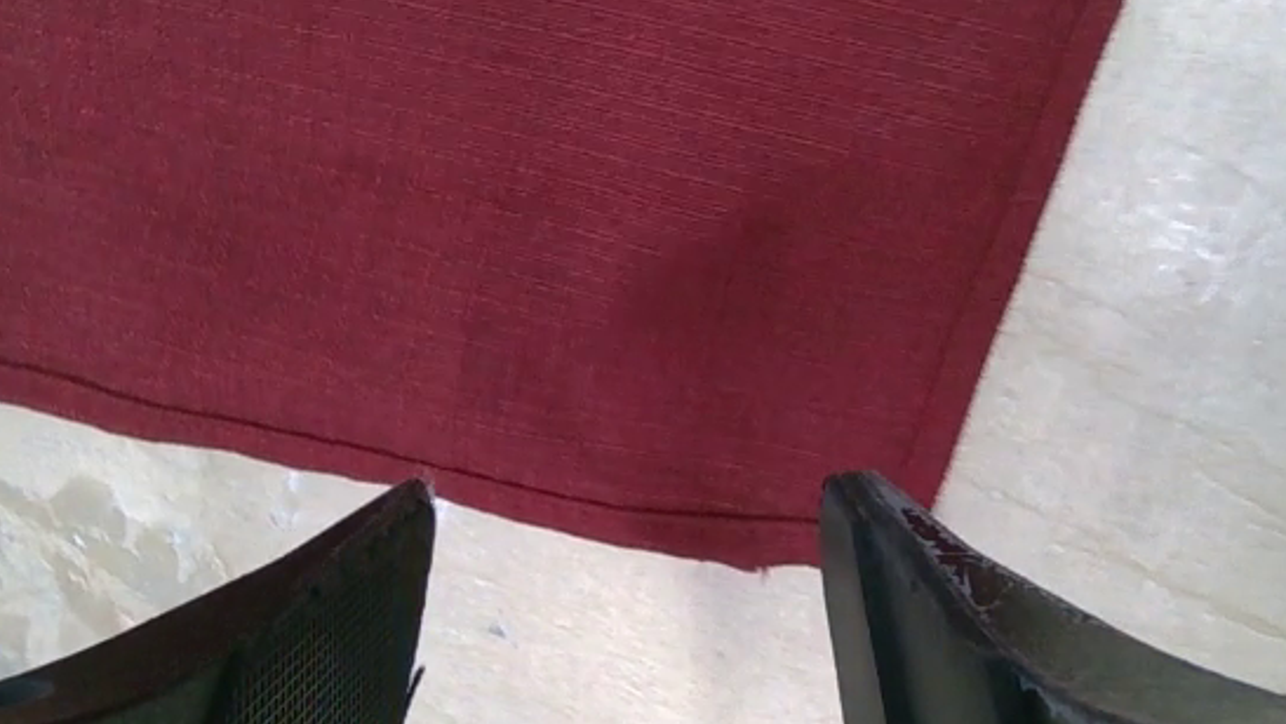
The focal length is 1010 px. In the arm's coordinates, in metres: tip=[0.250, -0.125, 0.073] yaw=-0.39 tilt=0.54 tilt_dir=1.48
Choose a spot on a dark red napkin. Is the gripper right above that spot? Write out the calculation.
Dark red napkin: pixel (377, 118)
Where the gripper would land: (706, 362)
Offset right in the picture ≈ -0.063 m
Offset up in the picture ≈ 0.049 m
Picture right, in the arm's axes = (cos(yaw), sin(yaw)) = (cos(-0.39), sin(-0.39)) = (0.925, -0.380)
Picture up, in the arm's axes = (-sin(yaw), cos(yaw)) = (0.380, 0.925)
Move = offset right × picture right + offset up × picture up = -0.063 × (0.925, -0.380) + 0.049 × (0.380, 0.925) = (-0.040, 0.069) m
Target = tip + move = (0.250, -0.125) + (-0.040, 0.069) = (0.210, -0.056) m
Length of the move = √((-0.040)² + 0.069²) = 0.080 m
Lined up (within 0.02 m)? 0.080 ≥ 0.02, so no
